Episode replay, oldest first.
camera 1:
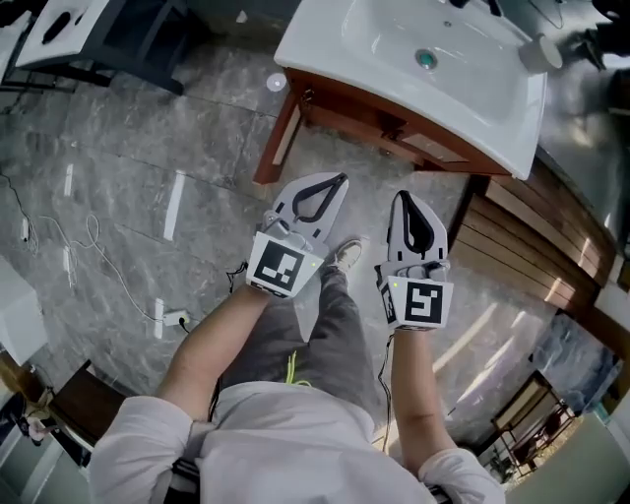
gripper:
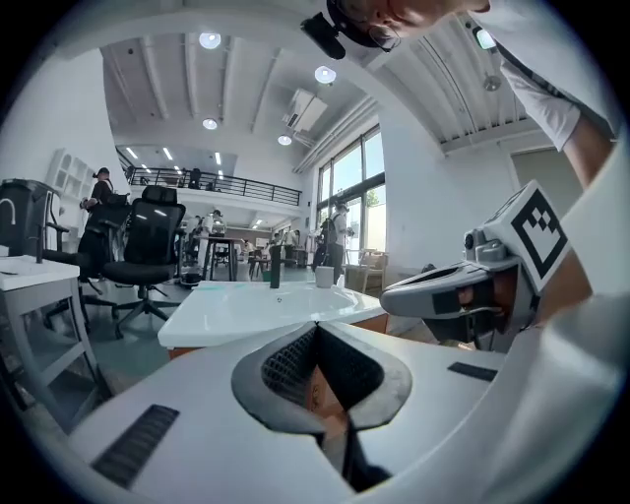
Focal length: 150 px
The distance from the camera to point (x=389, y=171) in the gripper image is 10.0 feet.
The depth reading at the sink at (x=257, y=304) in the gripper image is 1.3 feet.
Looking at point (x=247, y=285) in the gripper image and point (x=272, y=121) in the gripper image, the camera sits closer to point (x=247, y=285) in the gripper image.
